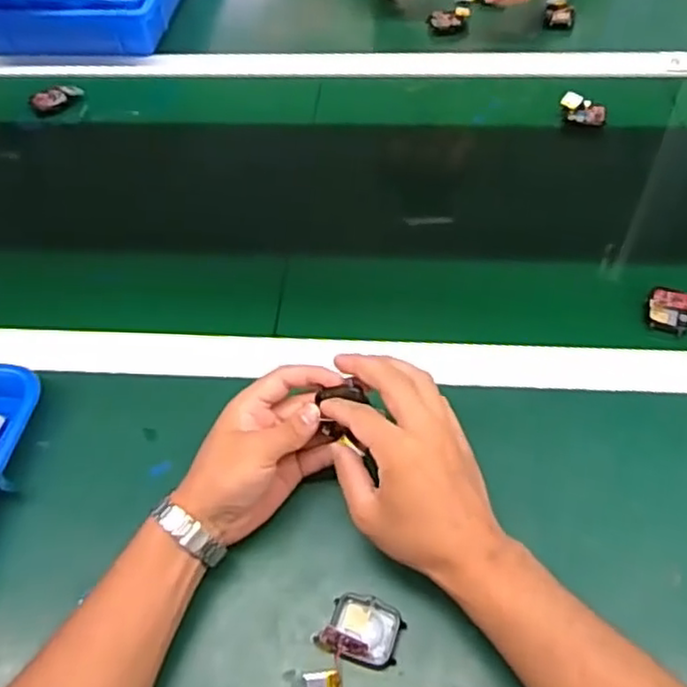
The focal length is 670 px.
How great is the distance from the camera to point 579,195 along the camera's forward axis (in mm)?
1138

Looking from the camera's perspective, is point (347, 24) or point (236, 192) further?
point (236, 192)

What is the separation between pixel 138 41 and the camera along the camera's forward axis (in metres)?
0.81

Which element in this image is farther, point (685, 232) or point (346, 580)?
point (685, 232)

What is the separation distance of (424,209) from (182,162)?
49.9 cm

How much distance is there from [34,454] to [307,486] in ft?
0.70

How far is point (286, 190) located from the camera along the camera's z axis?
1.34m

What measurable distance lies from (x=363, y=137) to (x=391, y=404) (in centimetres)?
93.3

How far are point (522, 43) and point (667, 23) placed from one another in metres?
0.26

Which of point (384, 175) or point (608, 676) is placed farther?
point (384, 175)

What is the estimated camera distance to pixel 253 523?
0.47 meters

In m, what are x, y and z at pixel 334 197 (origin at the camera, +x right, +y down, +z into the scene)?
(-0.017, -0.292, 1.335)

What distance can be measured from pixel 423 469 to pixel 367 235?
3.351 feet

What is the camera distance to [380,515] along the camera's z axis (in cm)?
40.5

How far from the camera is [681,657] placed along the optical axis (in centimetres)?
41.8

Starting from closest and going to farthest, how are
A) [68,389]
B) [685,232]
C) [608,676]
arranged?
[608,676] → [68,389] → [685,232]

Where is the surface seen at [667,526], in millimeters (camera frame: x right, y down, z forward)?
(225, 127, 460)

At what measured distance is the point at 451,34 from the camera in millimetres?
843

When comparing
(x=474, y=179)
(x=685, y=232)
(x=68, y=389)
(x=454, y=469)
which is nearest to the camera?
(x=454, y=469)

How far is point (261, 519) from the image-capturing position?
47.1cm

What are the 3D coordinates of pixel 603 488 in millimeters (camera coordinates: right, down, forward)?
(191, 106, 486)

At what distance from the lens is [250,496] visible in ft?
1.45

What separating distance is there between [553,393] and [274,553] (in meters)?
0.24
